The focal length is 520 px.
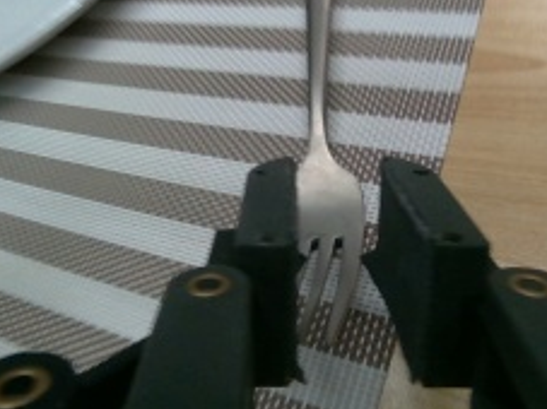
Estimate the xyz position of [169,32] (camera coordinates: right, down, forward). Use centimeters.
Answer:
(-4.0, -6.6, 19.8)

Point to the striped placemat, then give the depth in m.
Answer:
(83, 184), 0.168 m

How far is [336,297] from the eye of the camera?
0.358ft

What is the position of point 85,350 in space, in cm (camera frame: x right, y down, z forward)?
(-4.8, 3.7, 13.7)

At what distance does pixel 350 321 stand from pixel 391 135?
0.054m

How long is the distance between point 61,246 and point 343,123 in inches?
3.57

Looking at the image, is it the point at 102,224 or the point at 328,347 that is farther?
the point at 102,224

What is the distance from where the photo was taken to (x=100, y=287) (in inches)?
5.74

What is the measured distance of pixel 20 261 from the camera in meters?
0.159

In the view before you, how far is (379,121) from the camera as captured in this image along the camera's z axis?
0.485 feet

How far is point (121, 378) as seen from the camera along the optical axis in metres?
0.070

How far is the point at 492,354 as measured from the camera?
72 mm

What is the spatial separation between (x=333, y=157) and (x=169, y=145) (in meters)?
0.054

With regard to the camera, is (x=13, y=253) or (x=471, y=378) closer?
(x=471, y=378)

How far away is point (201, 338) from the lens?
63mm

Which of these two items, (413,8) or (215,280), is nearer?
(215,280)

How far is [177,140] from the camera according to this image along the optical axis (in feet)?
0.548
